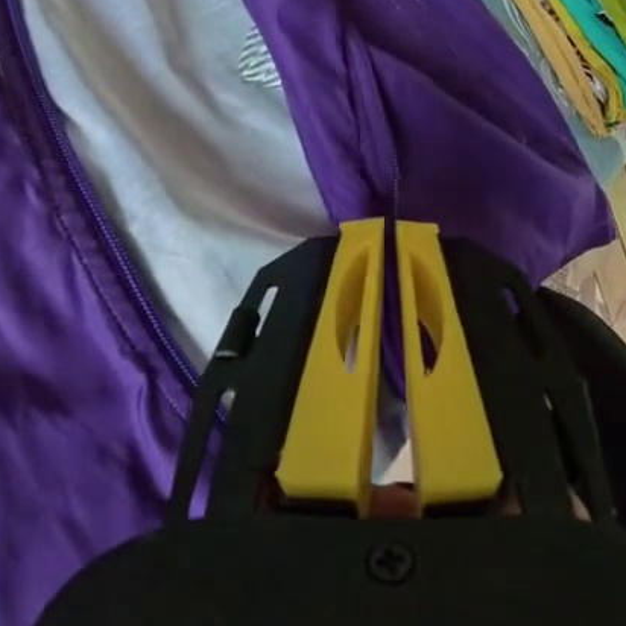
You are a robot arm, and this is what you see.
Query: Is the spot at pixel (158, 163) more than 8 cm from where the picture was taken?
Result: yep
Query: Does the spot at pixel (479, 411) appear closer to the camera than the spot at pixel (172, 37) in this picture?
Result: yep
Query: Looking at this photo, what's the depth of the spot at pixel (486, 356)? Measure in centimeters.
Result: about 8.0 cm
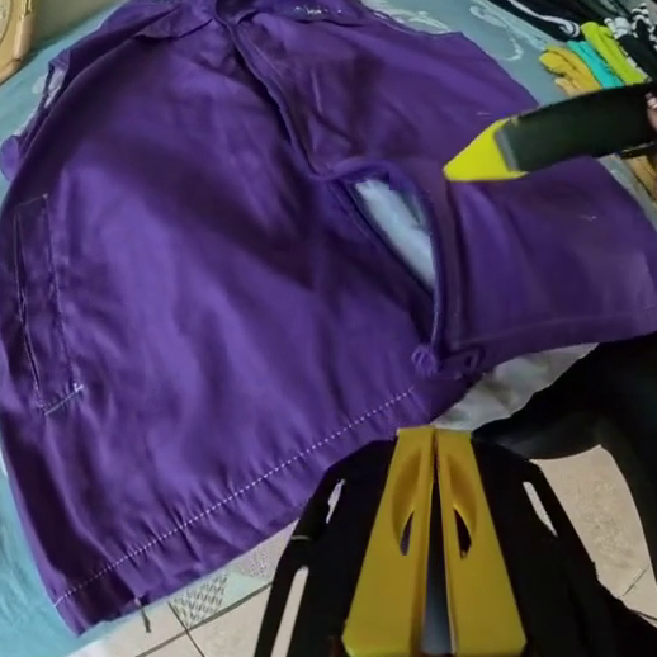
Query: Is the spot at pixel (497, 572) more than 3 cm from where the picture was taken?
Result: yep
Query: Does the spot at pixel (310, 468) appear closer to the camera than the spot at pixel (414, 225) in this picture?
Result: yep
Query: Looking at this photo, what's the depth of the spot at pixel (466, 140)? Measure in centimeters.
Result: about 37.7 cm
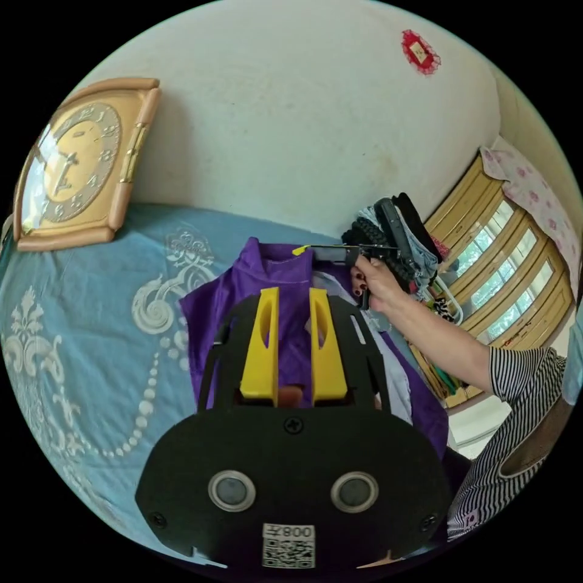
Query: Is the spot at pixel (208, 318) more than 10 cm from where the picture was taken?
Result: yep
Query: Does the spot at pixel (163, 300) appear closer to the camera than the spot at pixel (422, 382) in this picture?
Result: yep
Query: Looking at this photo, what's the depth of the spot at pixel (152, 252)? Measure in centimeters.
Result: about 30.3 cm
